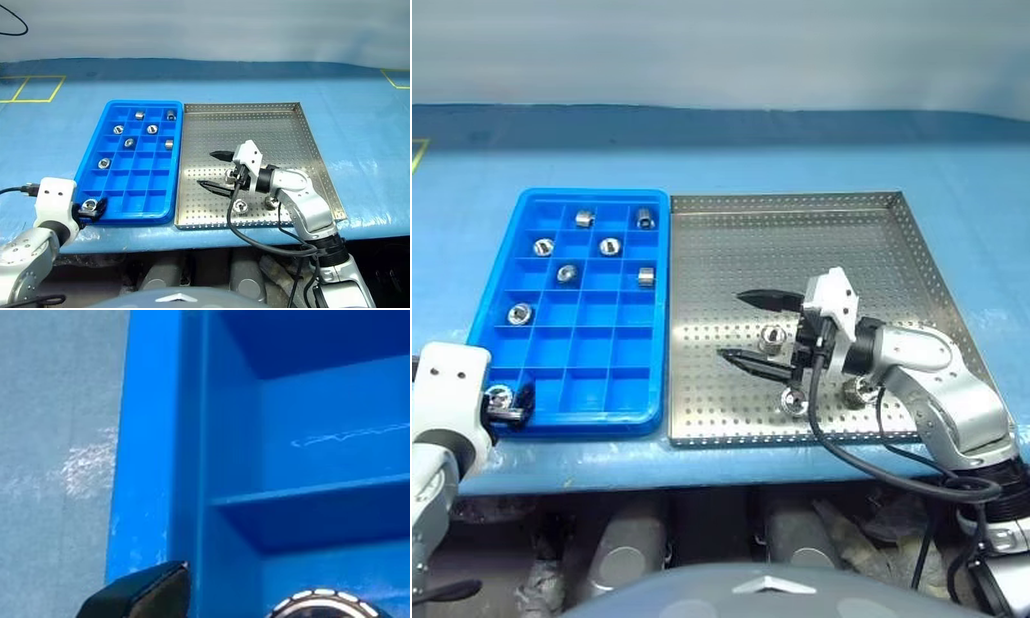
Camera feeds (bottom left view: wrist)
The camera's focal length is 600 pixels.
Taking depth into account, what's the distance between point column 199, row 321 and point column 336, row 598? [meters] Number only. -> 0.077
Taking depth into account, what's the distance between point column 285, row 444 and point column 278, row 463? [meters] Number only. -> 0.006
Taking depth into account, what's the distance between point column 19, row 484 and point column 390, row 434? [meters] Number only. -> 0.139
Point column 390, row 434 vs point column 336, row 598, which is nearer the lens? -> point column 336, row 598
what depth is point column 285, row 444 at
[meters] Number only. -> 0.181
